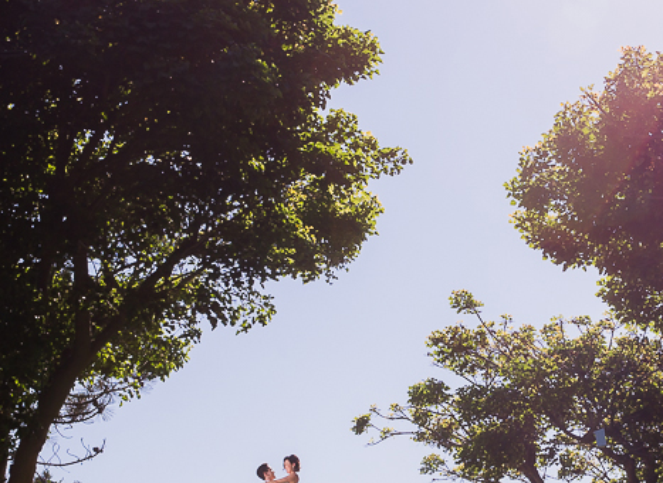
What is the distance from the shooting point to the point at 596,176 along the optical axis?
733 inches

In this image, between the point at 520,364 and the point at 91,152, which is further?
the point at 520,364

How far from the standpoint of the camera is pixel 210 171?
18.8m

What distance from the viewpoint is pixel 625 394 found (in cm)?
2810

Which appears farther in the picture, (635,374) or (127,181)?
(635,374)

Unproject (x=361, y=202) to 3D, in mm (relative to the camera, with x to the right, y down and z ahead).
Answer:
(738, -912, 22121)

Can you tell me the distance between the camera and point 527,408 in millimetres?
29589

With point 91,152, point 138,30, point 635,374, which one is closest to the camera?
point 138,30

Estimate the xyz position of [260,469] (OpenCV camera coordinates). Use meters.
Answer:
(-1.53, 4.99, 20.16)

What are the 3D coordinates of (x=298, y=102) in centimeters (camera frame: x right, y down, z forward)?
(-62, -274, 1881)

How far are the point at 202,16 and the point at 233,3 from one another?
1019mm

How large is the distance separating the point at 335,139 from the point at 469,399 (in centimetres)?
1291

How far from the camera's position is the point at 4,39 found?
17.0 meters

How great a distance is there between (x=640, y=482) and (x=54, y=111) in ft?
69.4

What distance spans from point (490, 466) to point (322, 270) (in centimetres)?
1127

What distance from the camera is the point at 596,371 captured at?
2941cm

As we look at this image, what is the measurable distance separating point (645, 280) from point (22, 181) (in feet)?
42.1

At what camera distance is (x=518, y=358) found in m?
30.7

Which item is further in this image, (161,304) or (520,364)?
(520,364)

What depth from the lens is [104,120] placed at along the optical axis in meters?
19.1

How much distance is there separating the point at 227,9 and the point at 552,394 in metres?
17.7

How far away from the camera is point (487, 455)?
2926cm

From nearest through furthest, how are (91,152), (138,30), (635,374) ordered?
(138,30)
(91,152)
(635,374)
